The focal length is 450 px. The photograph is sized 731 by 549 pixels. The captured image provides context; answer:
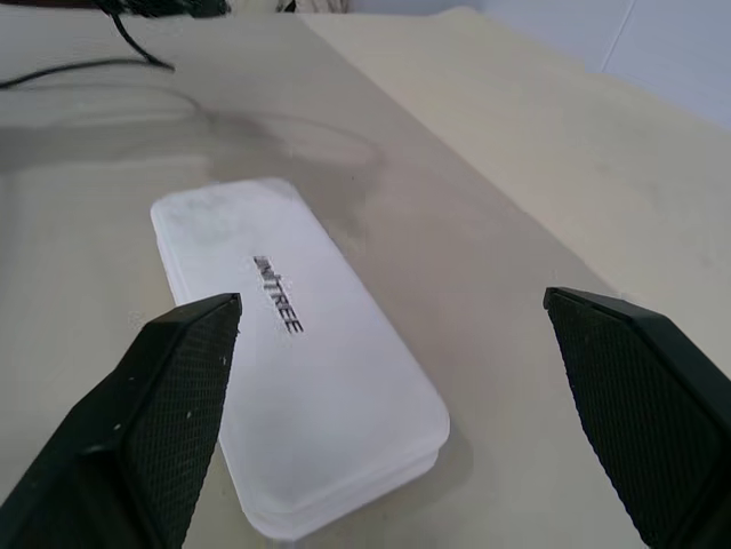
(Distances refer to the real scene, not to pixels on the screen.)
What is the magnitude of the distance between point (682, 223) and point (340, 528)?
362 millimetres

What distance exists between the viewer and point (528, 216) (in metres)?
0.342

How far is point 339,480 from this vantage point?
0.548 feet

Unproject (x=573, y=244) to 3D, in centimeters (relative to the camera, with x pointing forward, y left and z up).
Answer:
(32.6, -15.5, 2.1)

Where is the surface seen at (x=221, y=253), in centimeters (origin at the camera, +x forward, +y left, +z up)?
(23.9, 7.3, 1.0)

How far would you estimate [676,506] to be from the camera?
2.43 inches

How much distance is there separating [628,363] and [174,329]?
74 mm

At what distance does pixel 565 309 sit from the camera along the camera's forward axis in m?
0.094

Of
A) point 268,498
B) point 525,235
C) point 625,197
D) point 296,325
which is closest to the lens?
point 268,498

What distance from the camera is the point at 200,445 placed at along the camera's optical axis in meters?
0.076

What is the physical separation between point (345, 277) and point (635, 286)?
0.202 meters

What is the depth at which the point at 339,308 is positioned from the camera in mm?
221

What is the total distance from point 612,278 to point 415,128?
0.222 m

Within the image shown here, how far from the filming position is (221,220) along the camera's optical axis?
0.853 ft

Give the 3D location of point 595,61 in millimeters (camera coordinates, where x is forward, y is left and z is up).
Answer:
(636, -335, 301)

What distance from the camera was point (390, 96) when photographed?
0.478m

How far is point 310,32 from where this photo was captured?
59.6 cm

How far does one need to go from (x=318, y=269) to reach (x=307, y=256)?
0.038ft

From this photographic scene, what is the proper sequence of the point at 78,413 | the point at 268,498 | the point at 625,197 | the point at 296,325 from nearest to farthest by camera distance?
the point at 78,413, the point at 268,498, the point at 296,325, the point at 625,197

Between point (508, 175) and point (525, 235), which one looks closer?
point (525, 235)

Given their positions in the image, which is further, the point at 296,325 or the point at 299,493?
the point at 296,325

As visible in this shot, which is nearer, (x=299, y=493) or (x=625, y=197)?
(x=299, y=493)

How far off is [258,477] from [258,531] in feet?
0.059
